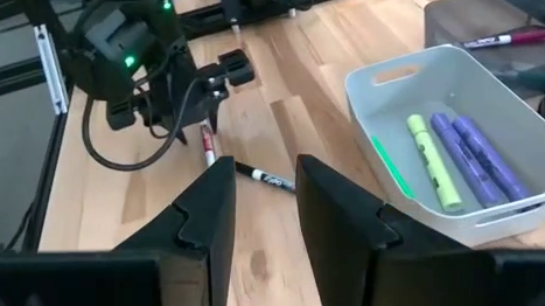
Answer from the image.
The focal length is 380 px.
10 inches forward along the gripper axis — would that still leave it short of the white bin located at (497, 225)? No
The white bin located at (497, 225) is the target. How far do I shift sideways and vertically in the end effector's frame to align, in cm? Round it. Shift 21 centimetres right and 15 centimetres down.
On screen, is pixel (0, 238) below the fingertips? Yes.
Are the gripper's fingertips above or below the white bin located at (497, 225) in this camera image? In the camera image, the gripper's fingertips are above the white bin located at (497, 225).
